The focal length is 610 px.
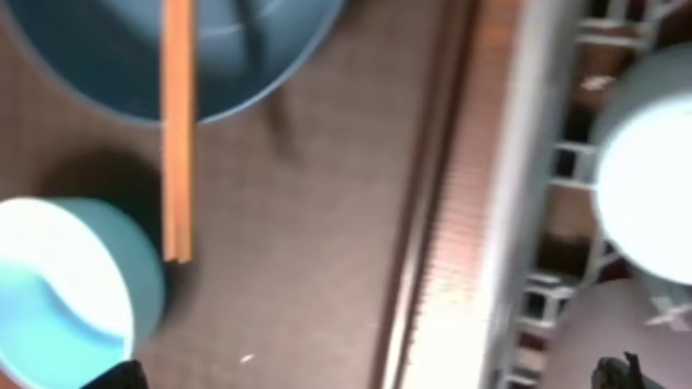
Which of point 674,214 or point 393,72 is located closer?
point 674,214

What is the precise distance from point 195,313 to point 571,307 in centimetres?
21.6

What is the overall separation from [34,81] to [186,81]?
0.153 meters

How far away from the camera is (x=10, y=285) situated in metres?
0.381

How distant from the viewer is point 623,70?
0.820 feet

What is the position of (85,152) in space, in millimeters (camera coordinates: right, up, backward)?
(-156, 25, -365)

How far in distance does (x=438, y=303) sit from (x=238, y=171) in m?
0.128

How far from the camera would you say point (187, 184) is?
270mm

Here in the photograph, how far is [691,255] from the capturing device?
165 mm

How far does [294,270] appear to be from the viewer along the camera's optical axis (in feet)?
1.093

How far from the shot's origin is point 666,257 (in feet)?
0.551

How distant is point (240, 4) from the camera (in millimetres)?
304

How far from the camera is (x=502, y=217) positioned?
186mm

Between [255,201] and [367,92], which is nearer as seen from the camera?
[367,92]

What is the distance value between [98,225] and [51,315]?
0.100 m

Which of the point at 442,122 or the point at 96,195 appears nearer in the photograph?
the point at 442,122

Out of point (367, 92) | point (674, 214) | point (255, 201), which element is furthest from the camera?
point (255, 201)

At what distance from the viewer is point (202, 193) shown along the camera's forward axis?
0.342 meters

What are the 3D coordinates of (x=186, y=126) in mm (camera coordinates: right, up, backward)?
(-70, 30, -269)

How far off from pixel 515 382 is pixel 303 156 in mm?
155

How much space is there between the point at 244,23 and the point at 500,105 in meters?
0.134

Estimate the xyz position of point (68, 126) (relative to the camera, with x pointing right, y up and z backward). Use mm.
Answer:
(-166, 41, -365)

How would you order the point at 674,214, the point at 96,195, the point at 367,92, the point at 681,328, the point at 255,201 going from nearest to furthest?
the point at 674,214
the point at 681,328
the point at 367,92
the point at 255,201
the point at 96,195
